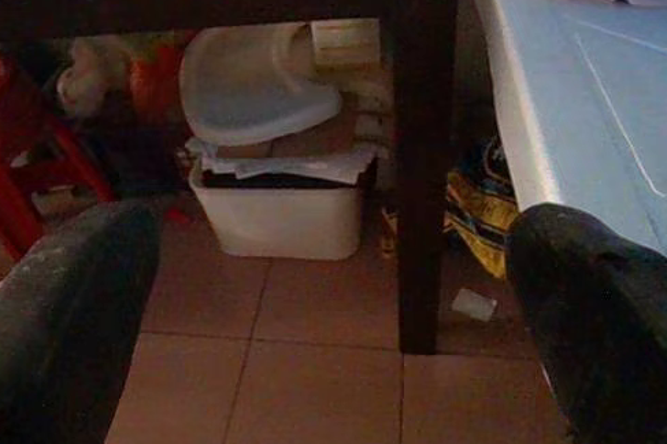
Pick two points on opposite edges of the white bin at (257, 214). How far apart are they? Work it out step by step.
True span ≈ 28.8 cm
Edges: (202, 205), (359, 232)
Apparent span = √((359 − 202)² + (232 − 205)²) = 159 px
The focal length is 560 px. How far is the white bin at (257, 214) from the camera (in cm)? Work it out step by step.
Distance from the camera = focal length × true span / apparent span = 560 × 28.8 / 159 = 101.4 cm
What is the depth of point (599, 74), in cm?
24.9
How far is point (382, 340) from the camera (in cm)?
93.3
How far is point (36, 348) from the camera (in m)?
0.06
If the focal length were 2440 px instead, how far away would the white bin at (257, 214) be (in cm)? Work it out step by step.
Distance from the camera = focal length × true span / apparent span = 2440 × 28.8 / 159 = 442.0 cm
